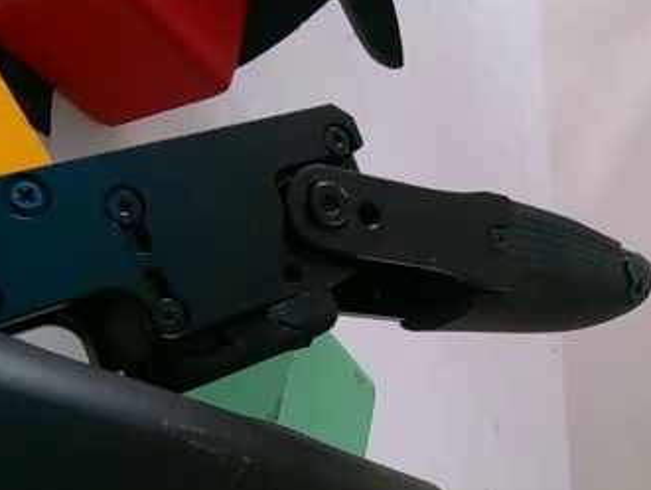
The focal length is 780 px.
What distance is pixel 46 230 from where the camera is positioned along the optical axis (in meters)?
0.08

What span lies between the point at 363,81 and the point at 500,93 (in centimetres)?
24.9

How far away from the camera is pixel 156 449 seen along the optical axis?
0.06m

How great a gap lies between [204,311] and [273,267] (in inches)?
0.39

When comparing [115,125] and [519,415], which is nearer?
[115,125]

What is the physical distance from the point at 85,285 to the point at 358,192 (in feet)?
0.11

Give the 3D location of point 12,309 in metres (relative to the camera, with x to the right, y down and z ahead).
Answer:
(-0.029, 0.006, 0.075)

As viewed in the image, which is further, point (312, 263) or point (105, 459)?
point (312, 263)

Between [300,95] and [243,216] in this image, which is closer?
[243,216]

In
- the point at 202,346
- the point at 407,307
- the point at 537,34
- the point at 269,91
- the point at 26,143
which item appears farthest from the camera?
the point at 537,34

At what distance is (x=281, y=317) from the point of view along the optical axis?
0.296 ft

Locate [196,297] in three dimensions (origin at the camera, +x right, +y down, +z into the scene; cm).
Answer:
(-1.4, 0.6, 8.5)

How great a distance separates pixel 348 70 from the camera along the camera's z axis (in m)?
0.40

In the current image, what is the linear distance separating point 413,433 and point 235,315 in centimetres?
32.2

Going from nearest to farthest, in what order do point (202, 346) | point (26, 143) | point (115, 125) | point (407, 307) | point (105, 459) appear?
point (105, 459), point (202, 346), point (407, 307), point (26, 143), point (115, 125)

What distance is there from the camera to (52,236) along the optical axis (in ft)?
0.26

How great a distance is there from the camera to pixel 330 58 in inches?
15.10

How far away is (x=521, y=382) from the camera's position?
55.9 cm

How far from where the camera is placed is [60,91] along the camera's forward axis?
8.76 inches

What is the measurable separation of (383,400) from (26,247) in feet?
1.01

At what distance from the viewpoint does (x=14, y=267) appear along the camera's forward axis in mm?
76

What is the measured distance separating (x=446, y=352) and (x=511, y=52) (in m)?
0.34

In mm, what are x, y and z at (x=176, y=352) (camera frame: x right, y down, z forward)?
(-16, 12, 85)
